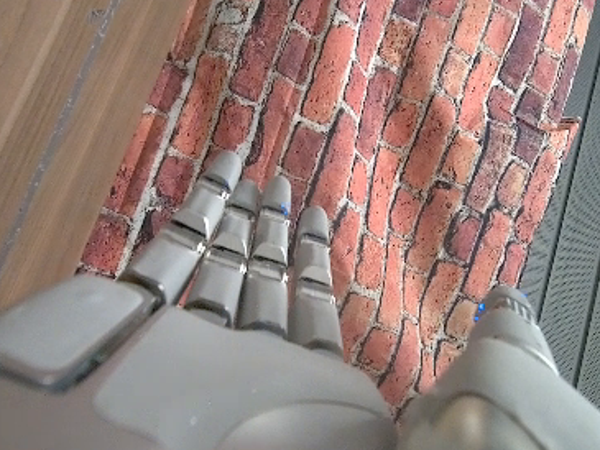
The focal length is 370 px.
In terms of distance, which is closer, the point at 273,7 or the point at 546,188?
the point at 273,7

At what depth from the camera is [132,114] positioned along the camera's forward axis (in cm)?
58.1

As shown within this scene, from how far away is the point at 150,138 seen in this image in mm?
671

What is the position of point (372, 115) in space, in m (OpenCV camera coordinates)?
(0.150, -0.208, 0.778)

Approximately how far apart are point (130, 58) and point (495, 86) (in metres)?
0.737

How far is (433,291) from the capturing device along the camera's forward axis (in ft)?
2.656

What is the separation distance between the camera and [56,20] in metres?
0.304

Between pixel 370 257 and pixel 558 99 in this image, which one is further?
pixel 558 99

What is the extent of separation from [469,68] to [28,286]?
86.3 centimetres

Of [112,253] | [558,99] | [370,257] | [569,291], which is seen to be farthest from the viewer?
[569,291]

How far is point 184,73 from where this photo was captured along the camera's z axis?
0.687 metres

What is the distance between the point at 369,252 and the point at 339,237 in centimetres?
7.4

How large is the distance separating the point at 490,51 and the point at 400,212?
381 millimetres

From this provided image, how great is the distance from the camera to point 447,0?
816mm

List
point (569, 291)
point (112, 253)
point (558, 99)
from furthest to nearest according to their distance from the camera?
point (569, 291) > point (558, 99) > point (112, 253)

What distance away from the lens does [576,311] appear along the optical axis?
1.412 meters

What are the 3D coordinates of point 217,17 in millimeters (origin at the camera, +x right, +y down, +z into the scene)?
(-151, -349, 690)

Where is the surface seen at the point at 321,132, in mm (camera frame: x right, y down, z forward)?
(39, -158, 694)

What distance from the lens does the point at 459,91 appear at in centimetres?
78.7

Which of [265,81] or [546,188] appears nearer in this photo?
[265,81]

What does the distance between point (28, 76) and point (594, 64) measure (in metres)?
2.220

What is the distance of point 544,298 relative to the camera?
5.078 feet

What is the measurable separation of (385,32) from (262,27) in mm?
269
